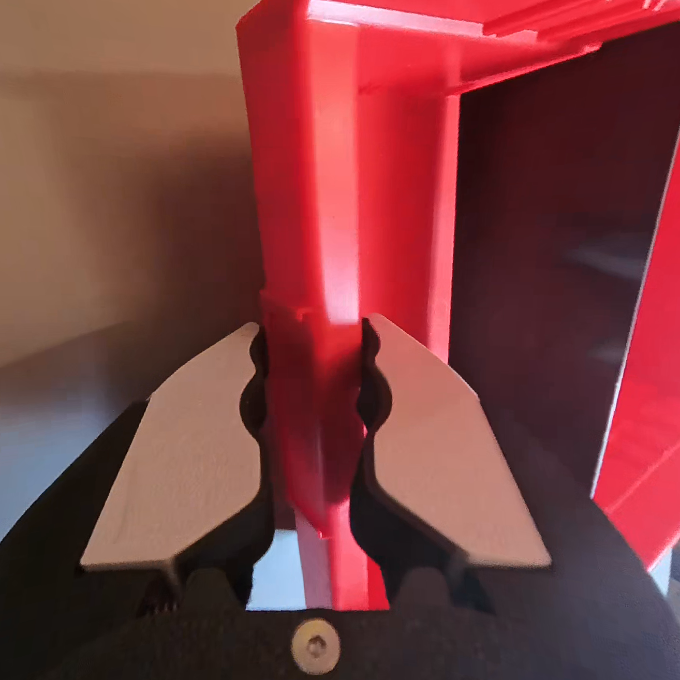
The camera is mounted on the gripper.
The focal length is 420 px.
estimated depth of the spot at pixel x=632, y=152 (cm): 13.2
estimated depth of the red bin near x=561, y=206 (cm): 15.1
estimated depth of the spot at pixel x=24, y=413 (cm): 12.8
estimated depth of the spot at pixel x=355, y=269 (cm): 10.8
estimated depth of the spot at pixel x=323, y=575 (cm): 14.1
